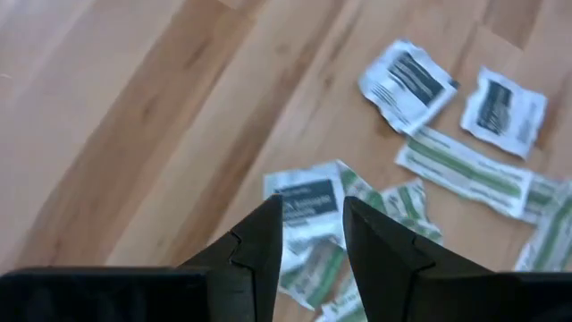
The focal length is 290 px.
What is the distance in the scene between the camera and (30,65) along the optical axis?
0.162 meters

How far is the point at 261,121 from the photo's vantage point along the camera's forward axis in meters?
0.178

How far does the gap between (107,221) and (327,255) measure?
12.6 cm

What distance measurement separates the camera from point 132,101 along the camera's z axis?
0.168m

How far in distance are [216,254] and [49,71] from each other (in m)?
0.172

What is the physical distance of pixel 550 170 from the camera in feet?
0.670

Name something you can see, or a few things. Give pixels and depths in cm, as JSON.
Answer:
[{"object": "square packet", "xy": [304, 199], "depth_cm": 17.4}]

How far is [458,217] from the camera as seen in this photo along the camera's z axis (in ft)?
0.620

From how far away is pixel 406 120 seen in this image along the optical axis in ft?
0.623

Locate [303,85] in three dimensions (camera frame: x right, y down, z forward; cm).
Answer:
(1.0, -5.0, 18.5)

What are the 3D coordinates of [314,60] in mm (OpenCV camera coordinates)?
(17, -67, 189)

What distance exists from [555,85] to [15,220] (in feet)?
1.183

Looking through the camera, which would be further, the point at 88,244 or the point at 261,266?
the point at 88,244

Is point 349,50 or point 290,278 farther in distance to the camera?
point 349,50

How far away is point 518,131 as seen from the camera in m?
0.202

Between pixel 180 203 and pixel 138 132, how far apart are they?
48mm

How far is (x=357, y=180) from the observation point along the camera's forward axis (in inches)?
7.08

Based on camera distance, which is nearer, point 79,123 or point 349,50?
point 79,123
